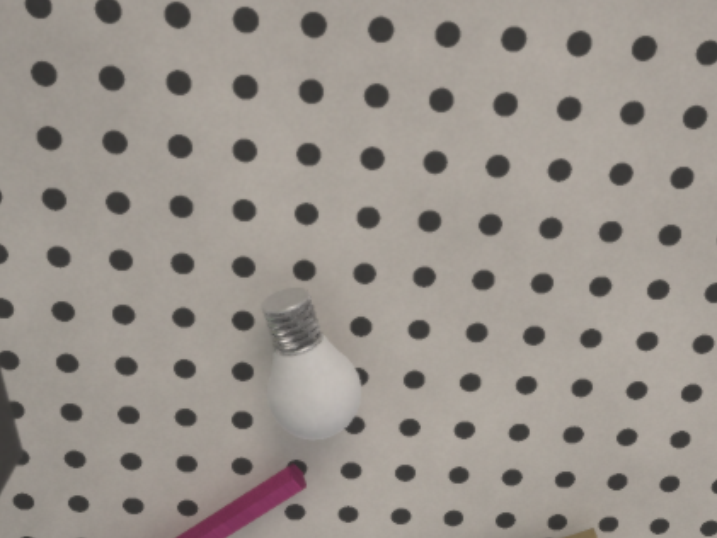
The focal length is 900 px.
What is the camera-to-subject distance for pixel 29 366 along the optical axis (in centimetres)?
23.1

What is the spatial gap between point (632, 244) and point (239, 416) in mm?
109

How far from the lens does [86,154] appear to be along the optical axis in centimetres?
20.8

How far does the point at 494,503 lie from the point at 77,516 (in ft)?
0.375

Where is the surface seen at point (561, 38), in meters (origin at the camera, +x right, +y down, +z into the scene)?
(0.045, -0.051, 0.197)

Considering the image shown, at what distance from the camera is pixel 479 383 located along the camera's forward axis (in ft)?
0.763

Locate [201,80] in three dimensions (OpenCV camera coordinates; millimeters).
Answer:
(-35, -42, 201)

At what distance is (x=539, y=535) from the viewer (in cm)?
25.3

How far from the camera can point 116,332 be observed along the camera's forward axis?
0.744 ft

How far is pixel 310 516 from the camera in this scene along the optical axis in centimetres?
25.0

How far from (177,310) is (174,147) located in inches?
1.64

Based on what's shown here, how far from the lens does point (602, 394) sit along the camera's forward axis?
9.21 inches

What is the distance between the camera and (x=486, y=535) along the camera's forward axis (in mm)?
253

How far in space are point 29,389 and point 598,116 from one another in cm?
15.6

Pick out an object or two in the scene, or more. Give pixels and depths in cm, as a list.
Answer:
- bulb (307, 370): 20.9 cm
